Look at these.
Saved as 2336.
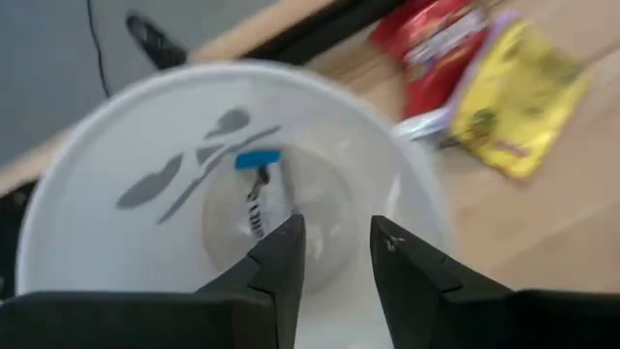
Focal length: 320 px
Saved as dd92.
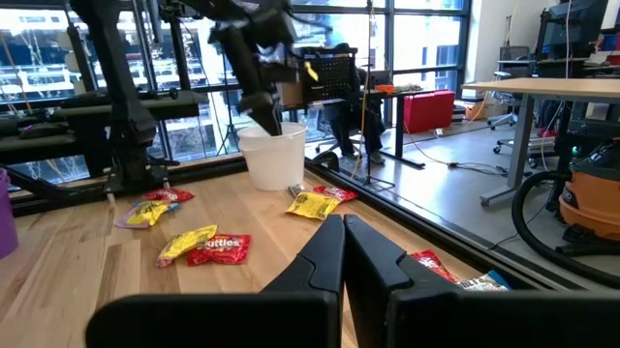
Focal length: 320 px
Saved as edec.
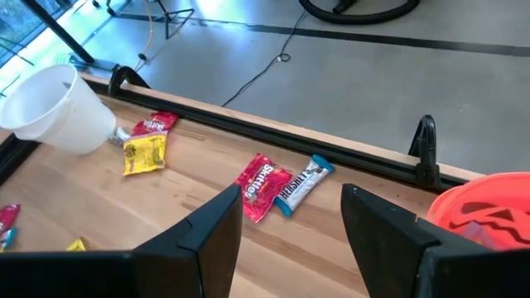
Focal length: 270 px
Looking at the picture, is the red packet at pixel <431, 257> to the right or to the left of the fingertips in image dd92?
right

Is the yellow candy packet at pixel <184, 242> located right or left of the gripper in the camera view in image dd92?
left

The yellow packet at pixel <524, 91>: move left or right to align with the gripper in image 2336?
left

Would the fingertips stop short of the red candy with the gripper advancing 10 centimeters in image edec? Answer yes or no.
Yes.

